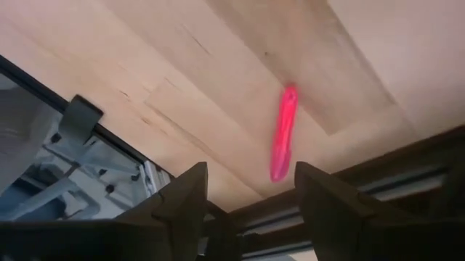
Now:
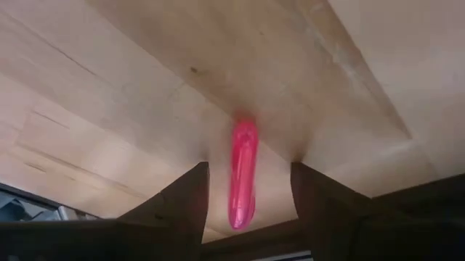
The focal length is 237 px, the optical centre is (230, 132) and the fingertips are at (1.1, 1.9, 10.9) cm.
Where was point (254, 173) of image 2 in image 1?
[292, 127]
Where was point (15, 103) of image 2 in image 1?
[157, 72]
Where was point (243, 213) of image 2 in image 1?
[282, 164]
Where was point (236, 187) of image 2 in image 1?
[280, 136]
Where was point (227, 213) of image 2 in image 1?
[269, 164]
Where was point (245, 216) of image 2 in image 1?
[282, 168]
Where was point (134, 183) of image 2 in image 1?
[209, 141]
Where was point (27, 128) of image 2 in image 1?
[156, 90]
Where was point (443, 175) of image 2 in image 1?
[422, 137]
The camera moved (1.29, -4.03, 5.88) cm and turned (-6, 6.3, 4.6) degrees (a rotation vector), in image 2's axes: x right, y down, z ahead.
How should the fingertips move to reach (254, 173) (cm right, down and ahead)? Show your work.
Match in image 1: (292, 127)
Lens distortion: small
Corrected for the turn = (292, 127) rotated by (6, -6.3, -4.6) degrees = (264, 99)
Disparity in y = 99 − 173 = -74 px
Pixels from centre = 99 − 132 = -33 px
Depth = (focal length × move down − pixels from centre × move ahead) / disparity = (237 × (-4.03) − (-33) × 5.88) / (-74) = (-955.11 − (-194.04)) / (-74) = -761.07 / (-74) = 10.3 cm
Right of the camera = (x − centre x) × depth / focal length = (254 − 230) × 10.3 / 237 = 1.0 cm
Down from the camera = (y − centre y) × depth / focal length = (173 − 132) × 10.3 / 237 = 1.8 cm
From the fingertips = (right, down, depth) − fingertips = (1.0, 1.8, 10.3) − (1.1, 1.9, 10.9) = (-0.1, -0.1, -0.6) cm
Is that point where the fingertips would close? yes
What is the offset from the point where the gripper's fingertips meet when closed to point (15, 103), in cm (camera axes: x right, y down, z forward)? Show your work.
Match in image 1: (157, 72)
Lens distortion: small
Corrected for the turn = (157, 72) rotated by (6, -6.3, -4.6) degrees = (118, 49)
Disparity in x = 118 − 15 = 103 px
Pixels from centre = 118 − 230 = -112 px
Depth = (focal length × move right − pixels from centre × move ahead) / disparity = (237 × 1.29 − (-112) × 5.88) / 103 = (305.73 − (-658.56)) / 103 = 964.29 / 103 = 9.4 cm
Right of the camera = (x − centre x) × depth / focal length = (15 − 230) × 9.4 / 237 = -8.5 cm
Down from the camera = (y − centre y) × depth / focal length = (103 − 132) × 9.4 / 237 = -1.2 cm
From the fingertips = (right, down, depth) − fingertips = (-8.5, -1.2, 9.4) − (1.1, 1.9, 10.9) = (-9.6, -3.1, -1.5) cm
Is that point where the fingertips would close? no
